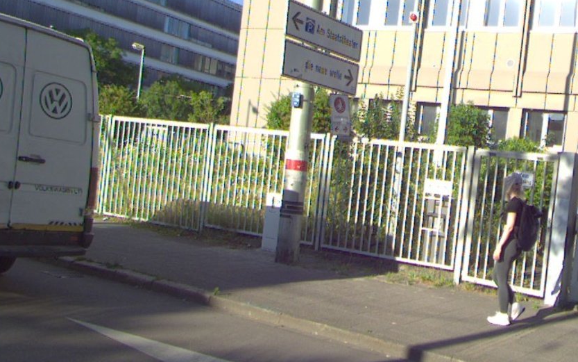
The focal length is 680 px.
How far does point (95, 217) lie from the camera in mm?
7311

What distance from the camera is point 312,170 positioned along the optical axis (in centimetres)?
1147

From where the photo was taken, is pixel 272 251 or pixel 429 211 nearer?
pixel 429 211

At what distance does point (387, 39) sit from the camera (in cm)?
3013

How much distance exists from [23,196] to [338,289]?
3797 mm

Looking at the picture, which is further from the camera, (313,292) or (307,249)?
(307,249)

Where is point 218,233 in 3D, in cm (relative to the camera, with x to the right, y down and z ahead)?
(-120, 91, 1257)

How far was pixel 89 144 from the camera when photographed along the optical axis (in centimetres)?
743

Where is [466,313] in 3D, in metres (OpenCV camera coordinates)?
(2.14, 1.55, 8.02)

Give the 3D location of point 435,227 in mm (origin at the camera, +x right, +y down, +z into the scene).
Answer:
(2287, 702, 10458)

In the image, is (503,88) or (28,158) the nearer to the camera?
(28,158)

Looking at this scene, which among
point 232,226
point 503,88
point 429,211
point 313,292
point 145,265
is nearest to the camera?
point 313,292

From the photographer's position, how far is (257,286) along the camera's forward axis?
8665 mm

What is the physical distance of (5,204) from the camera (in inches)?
266

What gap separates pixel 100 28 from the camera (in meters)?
76.3

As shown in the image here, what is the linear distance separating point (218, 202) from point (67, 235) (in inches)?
241

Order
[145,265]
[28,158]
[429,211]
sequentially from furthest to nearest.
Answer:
[429,211]
[145,265]
[28,158]

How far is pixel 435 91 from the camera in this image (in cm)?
2847

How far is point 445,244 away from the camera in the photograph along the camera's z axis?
396 inches

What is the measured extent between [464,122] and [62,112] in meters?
19.3

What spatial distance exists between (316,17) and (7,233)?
17.3 feet

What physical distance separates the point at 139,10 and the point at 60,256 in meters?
76.7

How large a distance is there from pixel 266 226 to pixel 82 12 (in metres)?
68.4
